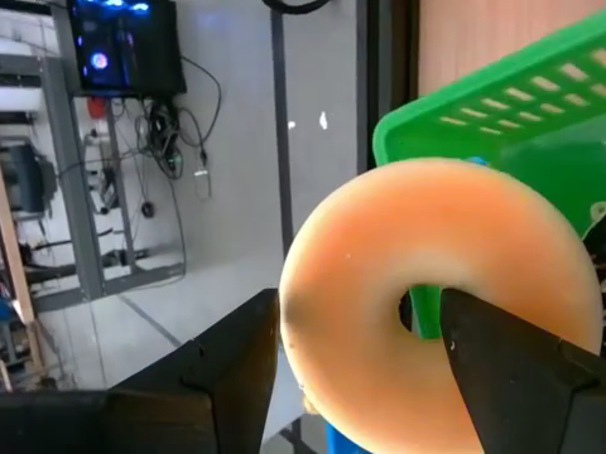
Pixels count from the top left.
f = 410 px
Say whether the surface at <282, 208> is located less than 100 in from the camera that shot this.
yes

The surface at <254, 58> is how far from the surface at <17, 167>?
80.9 in

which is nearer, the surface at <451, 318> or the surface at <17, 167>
the surface at <451, 318>

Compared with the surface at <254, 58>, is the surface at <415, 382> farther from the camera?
no

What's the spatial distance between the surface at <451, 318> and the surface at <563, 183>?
3.1 in

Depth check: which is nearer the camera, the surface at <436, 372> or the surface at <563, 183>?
the surface at <436, 372>

